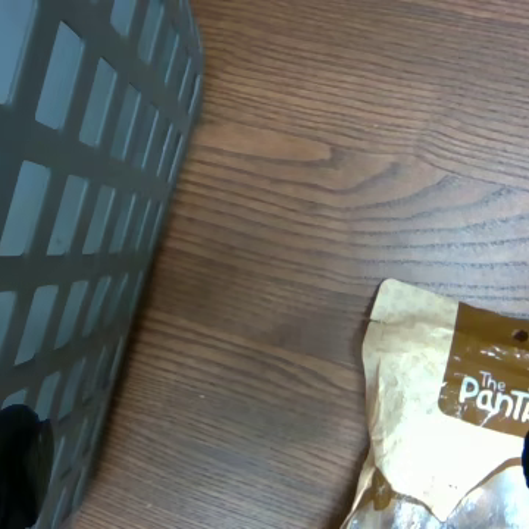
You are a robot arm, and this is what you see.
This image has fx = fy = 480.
Would you need to subtract from the tan snack bag near column 468, row 366's x-coordinate to reach the centre's x? Answer: Yes.
To get the grey basket near column 0, row 110 out of the picture by the longest sideways route, do I slide it left or right? Answer: Right.
